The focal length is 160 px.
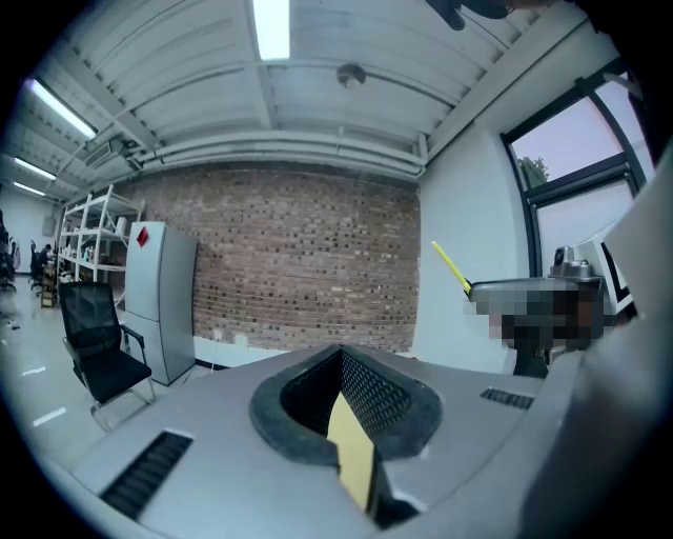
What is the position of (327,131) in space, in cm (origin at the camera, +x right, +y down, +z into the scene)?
(-14.0, -158.4, 150.8)

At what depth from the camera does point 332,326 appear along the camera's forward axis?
161.9 cm

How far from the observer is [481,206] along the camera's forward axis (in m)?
0.98

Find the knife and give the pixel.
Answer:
[451,268]

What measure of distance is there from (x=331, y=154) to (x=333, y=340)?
1.97 meters

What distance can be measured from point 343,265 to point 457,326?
1.24 m

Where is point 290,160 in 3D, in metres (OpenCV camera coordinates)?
(-0.574, -1.257, 1.619)

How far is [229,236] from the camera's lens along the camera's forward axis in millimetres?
1496

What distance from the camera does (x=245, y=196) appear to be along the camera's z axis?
5.041ft

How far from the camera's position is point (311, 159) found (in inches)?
63.11

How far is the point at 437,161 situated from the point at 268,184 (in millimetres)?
1961

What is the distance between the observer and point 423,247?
177.1 cm

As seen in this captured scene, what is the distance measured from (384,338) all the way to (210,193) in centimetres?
265.2

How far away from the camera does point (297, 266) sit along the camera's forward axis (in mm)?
1594

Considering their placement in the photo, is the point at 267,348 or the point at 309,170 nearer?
the point at 267,348

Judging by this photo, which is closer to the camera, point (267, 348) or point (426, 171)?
point (267, 348)

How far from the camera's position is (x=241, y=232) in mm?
1518
